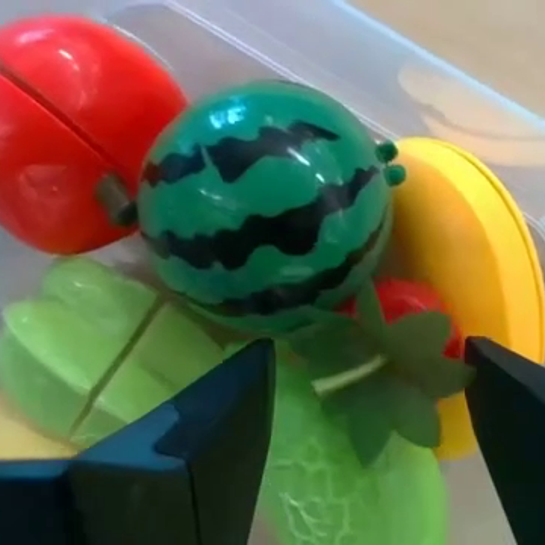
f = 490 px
**Question:** In the picture, if the striped green watermelon at (x=262, y=205) slid a little to the left, would the sideways gap between the striped green watermelon at (x=262, y=205) and the yellow banana at (x=501, y=273) widen?
**Answer:** yes

**Question:** From the camera's own point of view, is the strawberry at (x=409, y=309) toward its right or left?
**Answer:** right

**Question:** Which way would a fan aimed from the yellow banana at (x=501, y=273) at the strawberry at (x=409, y=309) push the air, right or left as seen by the camera?
**Answer:** left

